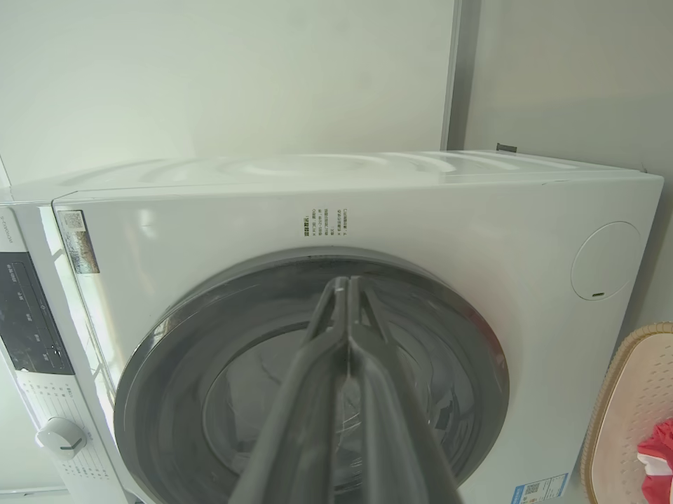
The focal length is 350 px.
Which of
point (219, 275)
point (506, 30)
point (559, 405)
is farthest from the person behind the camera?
point (506, 30)

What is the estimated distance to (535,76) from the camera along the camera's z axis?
717mm

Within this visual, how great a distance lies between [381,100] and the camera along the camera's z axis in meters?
0.970

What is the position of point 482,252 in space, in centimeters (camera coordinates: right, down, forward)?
(17.4, 0.0, 40.2)

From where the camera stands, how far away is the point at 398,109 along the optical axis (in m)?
0.985

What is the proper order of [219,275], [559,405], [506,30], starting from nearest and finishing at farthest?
[219,275]
[559,405]
[506,30]

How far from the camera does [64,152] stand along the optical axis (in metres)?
0.940

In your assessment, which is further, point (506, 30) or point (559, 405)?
point (506, 30)

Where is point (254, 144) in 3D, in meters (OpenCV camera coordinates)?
(-0.218, -0.288, 0.974)

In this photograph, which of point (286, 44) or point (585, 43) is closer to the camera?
point (585, 43)

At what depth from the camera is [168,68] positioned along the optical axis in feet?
2.935

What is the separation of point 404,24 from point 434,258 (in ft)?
2.527

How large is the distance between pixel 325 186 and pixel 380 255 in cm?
9.4

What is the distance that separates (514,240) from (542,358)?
0.198m

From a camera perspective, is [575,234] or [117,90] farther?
[117,90]

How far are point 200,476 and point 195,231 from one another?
339mm

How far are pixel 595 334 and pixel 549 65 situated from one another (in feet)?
1.743

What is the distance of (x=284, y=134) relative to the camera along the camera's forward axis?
0.973m

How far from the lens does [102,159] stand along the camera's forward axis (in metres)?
0.949

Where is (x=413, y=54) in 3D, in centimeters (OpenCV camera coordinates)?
(20.4, -51.7, 93.0)

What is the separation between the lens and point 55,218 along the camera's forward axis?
1.170ft

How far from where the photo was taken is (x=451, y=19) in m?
0.903

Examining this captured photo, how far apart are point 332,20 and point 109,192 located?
753 millimetres
